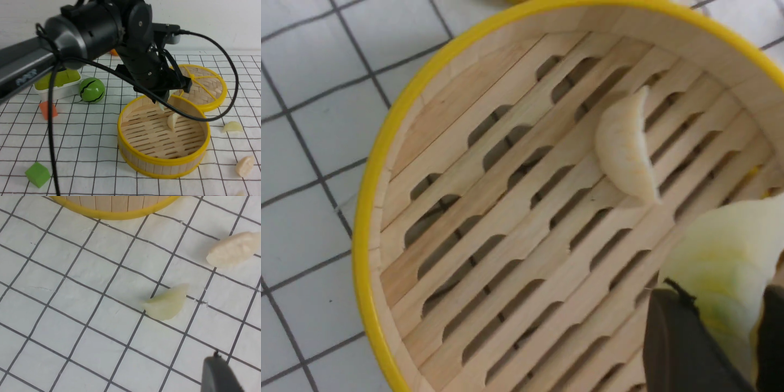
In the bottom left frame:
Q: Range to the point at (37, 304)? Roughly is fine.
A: 0.39 m
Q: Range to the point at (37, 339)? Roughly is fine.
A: 0.38 m
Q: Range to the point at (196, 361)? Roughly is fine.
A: 0.38 m
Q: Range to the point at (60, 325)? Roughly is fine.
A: 0.38 m
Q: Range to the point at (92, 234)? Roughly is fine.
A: 0.43 m
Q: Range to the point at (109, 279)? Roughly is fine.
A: 0.41 m
